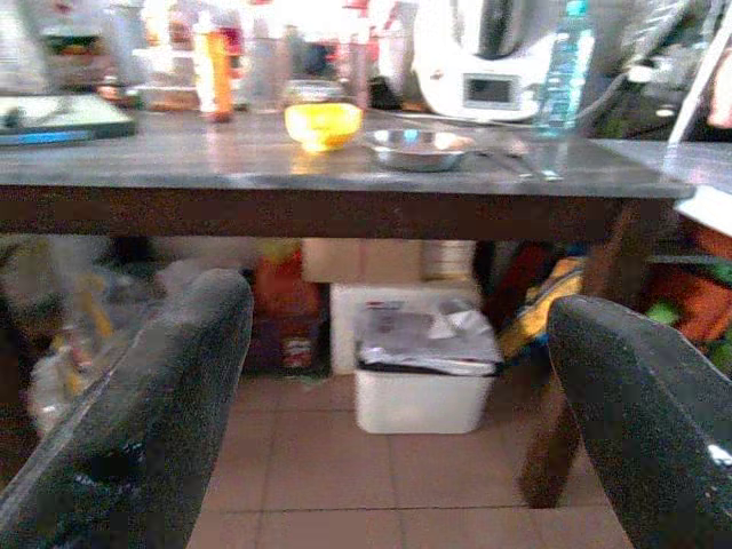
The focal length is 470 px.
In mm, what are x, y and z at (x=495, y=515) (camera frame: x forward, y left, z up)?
(926, -252, -482)

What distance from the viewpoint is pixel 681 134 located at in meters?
0.899

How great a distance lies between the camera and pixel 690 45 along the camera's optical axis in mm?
935

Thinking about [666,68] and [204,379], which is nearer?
[204,379]

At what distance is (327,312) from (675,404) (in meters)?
1.146

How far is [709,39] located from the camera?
859 mm

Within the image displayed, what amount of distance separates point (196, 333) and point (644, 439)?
0.070m

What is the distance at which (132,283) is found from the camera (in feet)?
3.399

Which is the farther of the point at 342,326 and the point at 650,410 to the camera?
the point at 342,326

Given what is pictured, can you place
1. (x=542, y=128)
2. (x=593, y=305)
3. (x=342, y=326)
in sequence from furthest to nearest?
1. (x=342, y=326)
2. (x=542, y=128)
3. (x=593, y=305)

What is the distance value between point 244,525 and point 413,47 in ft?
3.333

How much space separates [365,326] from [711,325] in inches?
30.53

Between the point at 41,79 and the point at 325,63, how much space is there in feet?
2.007

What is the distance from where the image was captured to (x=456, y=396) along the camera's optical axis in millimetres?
1014

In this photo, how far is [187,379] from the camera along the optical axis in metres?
0.067

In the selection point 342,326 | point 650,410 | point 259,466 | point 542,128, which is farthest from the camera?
point 342,326

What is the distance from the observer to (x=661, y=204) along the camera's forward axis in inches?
24.45

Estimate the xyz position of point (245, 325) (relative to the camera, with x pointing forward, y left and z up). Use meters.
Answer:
(0.096, 0.026, -0.011)

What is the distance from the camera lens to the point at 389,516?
3.008ft

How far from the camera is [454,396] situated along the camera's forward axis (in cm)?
101.4

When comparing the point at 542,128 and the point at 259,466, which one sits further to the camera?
the point at 259,466

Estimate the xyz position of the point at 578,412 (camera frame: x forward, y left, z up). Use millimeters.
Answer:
(89, -40, -26)
